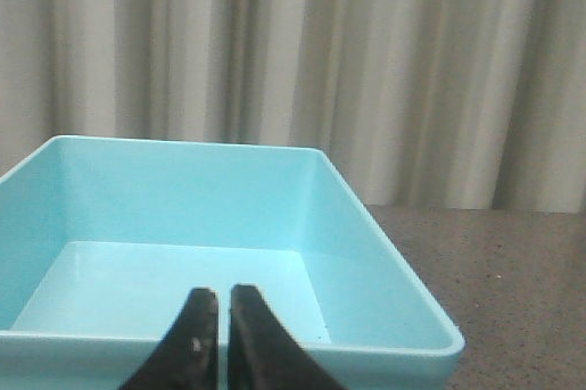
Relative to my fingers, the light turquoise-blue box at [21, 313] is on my left.
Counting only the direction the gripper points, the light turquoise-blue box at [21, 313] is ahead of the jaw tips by 249 millimetres.
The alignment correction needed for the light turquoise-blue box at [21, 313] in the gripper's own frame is 139 millimetres to the left and 147 millimetres down.
